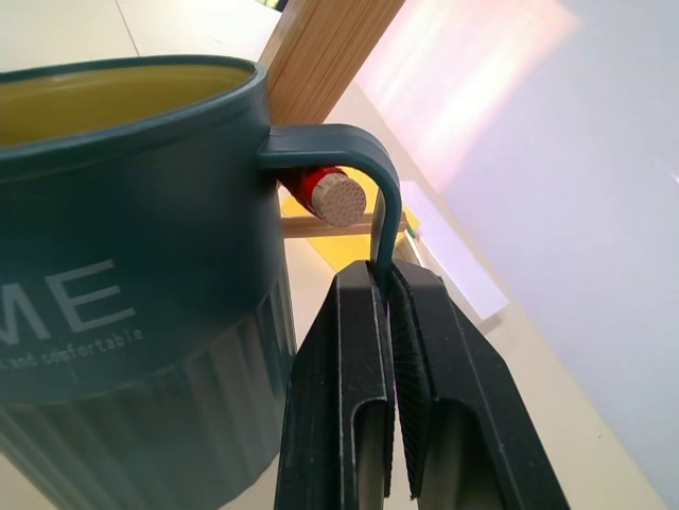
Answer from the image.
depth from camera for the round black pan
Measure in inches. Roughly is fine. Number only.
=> Not in this picture
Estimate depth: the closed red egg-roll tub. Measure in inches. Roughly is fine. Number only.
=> Not found
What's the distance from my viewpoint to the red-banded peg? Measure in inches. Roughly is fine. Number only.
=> 3
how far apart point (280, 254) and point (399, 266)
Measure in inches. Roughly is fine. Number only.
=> 1
